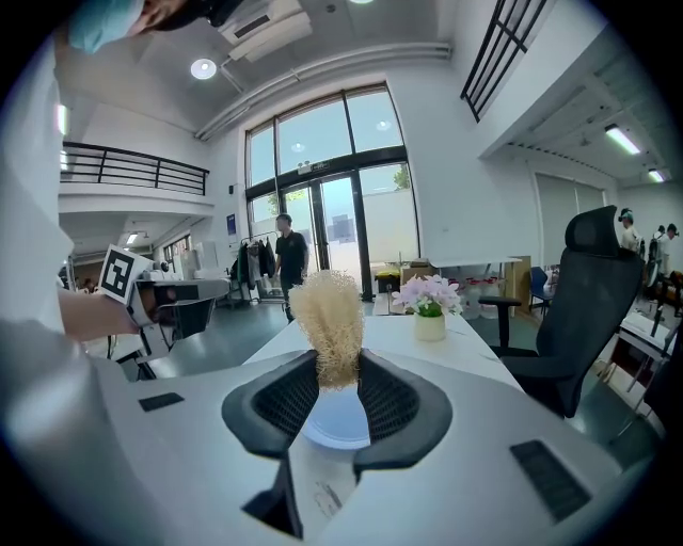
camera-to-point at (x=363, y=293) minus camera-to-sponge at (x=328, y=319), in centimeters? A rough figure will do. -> 277
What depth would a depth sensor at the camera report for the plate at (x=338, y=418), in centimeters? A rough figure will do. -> 24
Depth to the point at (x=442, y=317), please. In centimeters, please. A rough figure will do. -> 42
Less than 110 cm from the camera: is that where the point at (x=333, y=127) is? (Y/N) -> N
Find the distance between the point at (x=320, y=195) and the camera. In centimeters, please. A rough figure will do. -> 283
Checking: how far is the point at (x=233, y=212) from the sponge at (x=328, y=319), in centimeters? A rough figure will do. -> 403
